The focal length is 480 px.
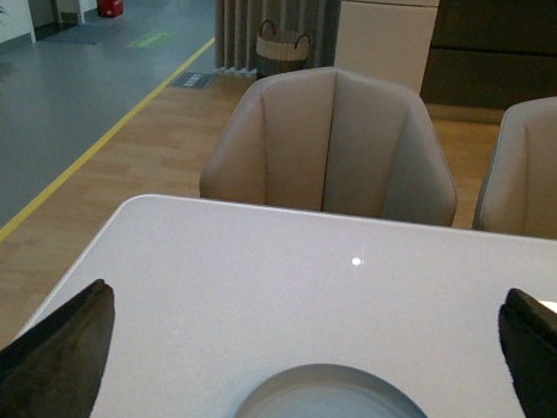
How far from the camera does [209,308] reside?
604mm

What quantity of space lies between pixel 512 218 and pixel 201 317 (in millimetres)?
588

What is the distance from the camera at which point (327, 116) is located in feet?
2.995

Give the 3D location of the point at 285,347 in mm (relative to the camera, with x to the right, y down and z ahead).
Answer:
(8, 157, 544)

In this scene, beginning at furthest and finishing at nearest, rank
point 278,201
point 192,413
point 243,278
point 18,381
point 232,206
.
1. point 278,201
2. point 232,206
3. point 243,278
4. point 192,413
5. point 18,381

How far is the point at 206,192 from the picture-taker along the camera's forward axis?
0.907m

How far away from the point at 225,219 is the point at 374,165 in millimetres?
312

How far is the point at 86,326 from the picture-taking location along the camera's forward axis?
0.084 meters

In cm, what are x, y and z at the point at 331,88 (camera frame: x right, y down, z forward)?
(9.9, -22.8, 90.2)

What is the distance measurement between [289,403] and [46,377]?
1.451 ft

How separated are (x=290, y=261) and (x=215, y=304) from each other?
140 mm

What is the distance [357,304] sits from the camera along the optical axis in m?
0.618

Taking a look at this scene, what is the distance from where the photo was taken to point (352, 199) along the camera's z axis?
0.948 metres

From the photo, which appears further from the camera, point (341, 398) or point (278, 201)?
point (278, 201)

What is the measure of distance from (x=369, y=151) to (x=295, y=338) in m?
0.461

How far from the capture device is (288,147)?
92.1cm

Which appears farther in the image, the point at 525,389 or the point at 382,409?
the point at 382,409

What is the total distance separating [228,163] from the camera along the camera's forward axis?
2.939 feet

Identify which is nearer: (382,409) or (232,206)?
(382,409)

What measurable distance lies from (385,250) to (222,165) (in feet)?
1.134

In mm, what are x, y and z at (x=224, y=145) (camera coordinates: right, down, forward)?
(-102, -120, 902)

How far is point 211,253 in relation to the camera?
708mm

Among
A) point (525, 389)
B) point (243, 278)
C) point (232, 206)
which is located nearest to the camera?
point (525, 389)
